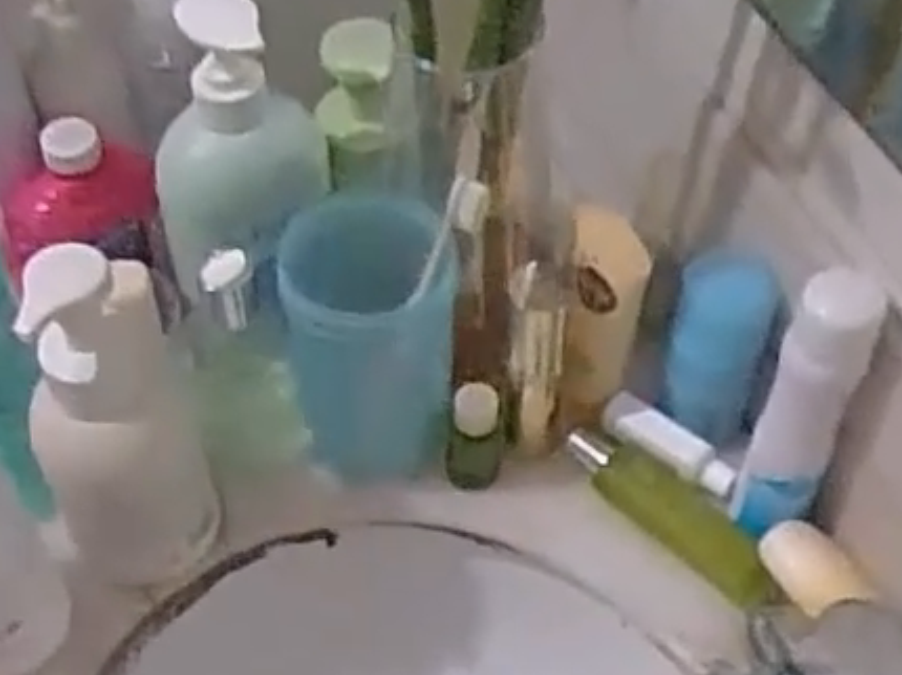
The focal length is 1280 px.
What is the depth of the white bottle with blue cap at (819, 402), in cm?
59.4
